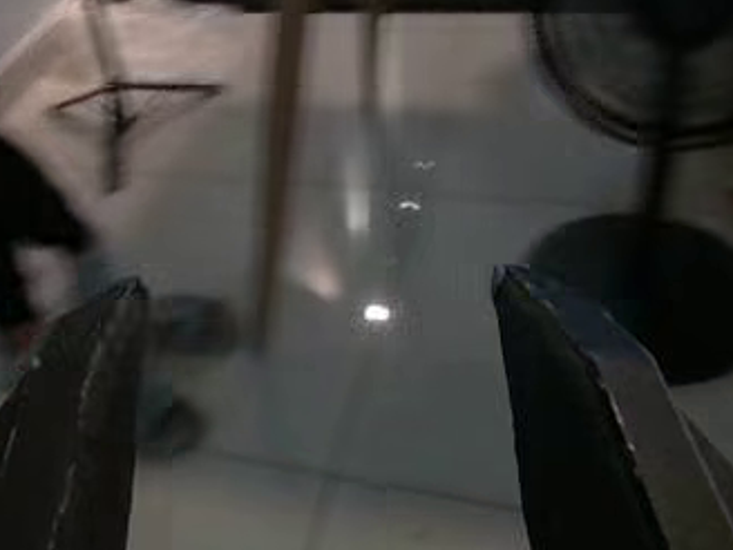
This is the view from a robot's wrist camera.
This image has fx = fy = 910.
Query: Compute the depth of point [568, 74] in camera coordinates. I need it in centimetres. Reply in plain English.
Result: Point [568, 74] lies at roughly 99.2 centimetres from the camera.
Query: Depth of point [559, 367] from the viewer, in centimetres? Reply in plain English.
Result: The camera is separated from point [559, 367] by 9.3 centimetres.
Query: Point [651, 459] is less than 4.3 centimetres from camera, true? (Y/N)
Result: N
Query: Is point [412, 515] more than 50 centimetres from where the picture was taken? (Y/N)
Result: Y
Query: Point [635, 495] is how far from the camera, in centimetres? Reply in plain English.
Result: The camera sees point [635, 495] at a depth of 7.8 centimetres.
